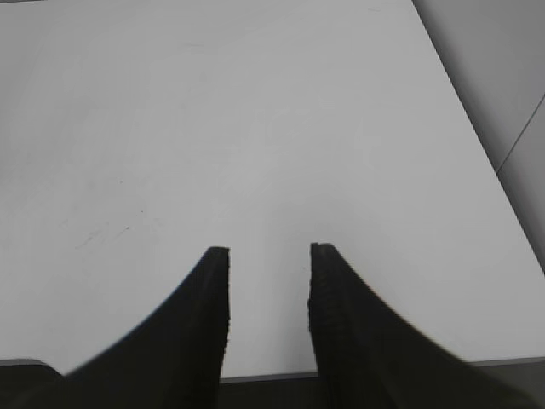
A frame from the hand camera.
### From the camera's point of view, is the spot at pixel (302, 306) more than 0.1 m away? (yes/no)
Yes

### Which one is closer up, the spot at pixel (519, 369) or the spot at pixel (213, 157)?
It's the spot at pixel (519, 369).

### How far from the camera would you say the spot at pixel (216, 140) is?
Estimated at 0.485 m.

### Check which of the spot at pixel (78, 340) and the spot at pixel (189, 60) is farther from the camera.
Farther: the spot at pixel (189, 60)

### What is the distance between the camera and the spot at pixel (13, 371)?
0.339 m.

